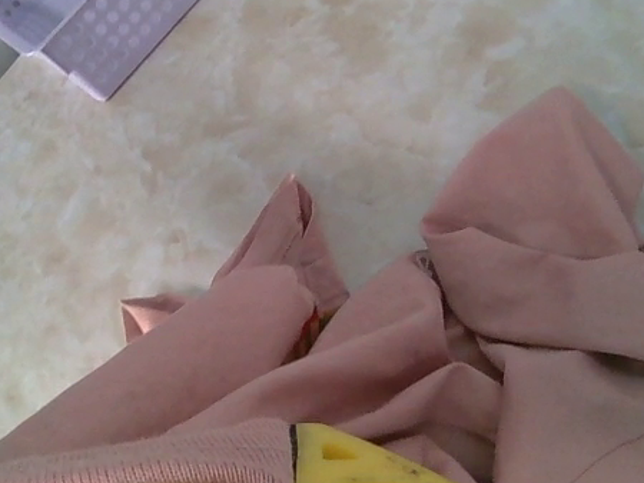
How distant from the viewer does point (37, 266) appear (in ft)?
1.47

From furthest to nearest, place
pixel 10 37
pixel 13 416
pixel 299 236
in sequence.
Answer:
pixel 10 37
pixel 13 416
pixel 299 236

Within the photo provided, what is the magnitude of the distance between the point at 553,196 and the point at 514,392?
108 mm

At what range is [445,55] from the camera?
38.9 cm

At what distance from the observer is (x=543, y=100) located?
0.978 feet

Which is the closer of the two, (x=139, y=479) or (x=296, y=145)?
(x=139, y=479)

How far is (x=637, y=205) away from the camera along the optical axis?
0.30 metres

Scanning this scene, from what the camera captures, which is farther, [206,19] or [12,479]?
[206,19]

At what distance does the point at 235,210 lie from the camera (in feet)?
1.30

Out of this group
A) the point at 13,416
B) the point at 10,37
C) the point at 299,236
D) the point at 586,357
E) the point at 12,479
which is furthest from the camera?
the point at 10,37

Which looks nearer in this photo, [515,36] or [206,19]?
[515,36]

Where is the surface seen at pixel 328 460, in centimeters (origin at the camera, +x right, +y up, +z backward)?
(0.1, -3.0, -7.7)

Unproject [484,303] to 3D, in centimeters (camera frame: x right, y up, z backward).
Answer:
(7.8, -3.0, -27.6)

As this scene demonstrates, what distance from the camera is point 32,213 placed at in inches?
18.89

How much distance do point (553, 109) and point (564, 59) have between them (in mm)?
84

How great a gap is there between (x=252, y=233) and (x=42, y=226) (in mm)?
218

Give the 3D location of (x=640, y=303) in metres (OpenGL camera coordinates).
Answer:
(0.128, -0.025, -0.234)

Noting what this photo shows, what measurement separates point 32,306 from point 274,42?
0.945 feet

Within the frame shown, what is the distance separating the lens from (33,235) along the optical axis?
0.47 metres

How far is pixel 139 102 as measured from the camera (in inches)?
19.33

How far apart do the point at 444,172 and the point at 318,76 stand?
0.14 m

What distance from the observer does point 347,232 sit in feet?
1.17

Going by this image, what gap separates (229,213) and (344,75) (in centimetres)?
13.3
